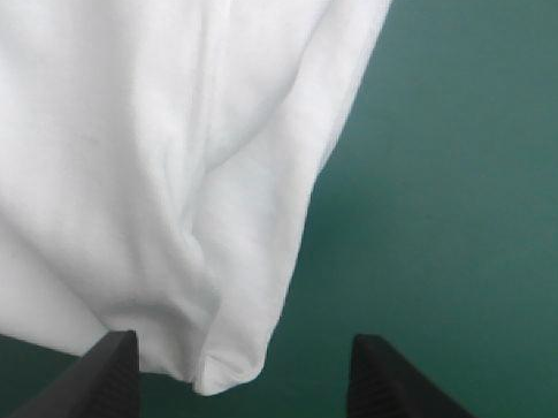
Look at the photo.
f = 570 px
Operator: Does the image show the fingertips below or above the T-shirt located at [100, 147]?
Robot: below
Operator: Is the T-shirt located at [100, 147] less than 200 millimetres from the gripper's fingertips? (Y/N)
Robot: Y
